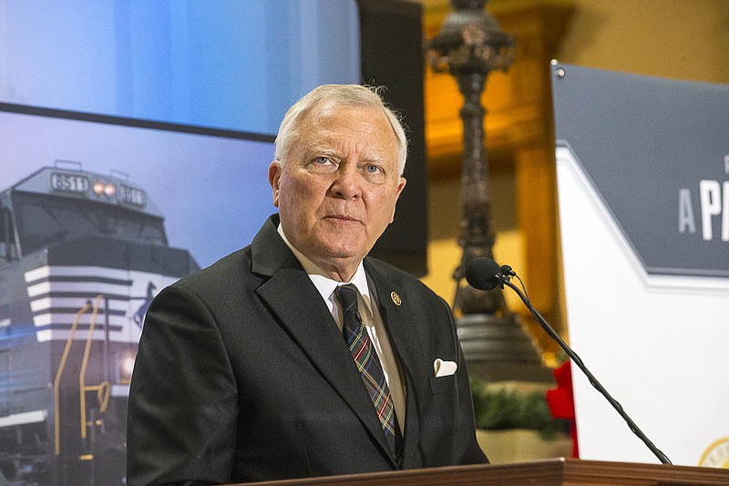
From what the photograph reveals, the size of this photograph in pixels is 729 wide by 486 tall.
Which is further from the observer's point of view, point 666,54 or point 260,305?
point 666,54

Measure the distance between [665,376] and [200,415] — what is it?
2203 millimetres

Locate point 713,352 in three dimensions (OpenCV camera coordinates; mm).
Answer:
(836, 262, 5820)

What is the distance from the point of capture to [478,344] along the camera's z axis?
9367 millimetres

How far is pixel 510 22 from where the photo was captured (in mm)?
15609

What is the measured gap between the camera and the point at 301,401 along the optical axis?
3900 millimetres

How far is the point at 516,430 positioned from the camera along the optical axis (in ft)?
27.3

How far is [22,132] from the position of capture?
5.07 m

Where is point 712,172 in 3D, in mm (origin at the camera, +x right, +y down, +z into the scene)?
(863, -174, 6039)

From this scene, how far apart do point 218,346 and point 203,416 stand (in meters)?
0.20

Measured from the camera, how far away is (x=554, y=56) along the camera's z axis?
15805 mm

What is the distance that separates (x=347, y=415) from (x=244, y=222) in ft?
5.89

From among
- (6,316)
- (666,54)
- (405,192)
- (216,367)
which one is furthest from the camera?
(666,54)

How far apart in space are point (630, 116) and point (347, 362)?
209cm

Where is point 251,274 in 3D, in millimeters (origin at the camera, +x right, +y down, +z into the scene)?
(-197, 54, 4230)

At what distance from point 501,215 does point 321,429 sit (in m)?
12.3

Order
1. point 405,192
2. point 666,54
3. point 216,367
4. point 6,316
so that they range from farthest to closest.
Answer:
point 666,54, point 405,192, point 6,316, point 216,367

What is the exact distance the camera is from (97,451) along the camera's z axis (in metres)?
5.09

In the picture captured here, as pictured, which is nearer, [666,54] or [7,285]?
[7,285]

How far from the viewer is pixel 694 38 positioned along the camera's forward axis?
1434 cm

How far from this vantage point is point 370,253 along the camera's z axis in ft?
19.7

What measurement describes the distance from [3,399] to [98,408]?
0.83ft

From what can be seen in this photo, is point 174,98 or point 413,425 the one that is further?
point 174,98
